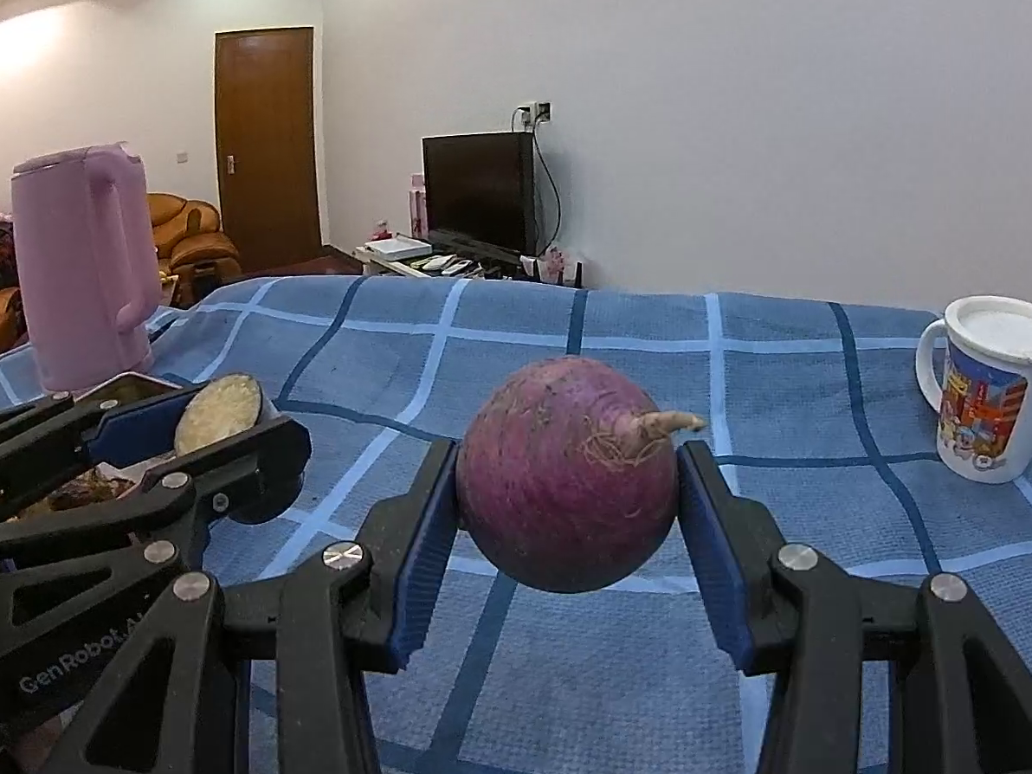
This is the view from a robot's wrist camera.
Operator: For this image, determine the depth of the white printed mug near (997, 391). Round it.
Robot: 23cm.
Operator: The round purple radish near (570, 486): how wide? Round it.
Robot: 5cm.
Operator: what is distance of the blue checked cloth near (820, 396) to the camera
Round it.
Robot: 34cm.
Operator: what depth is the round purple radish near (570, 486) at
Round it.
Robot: 9cm.
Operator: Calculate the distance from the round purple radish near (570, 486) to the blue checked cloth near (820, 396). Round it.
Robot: 31cm.
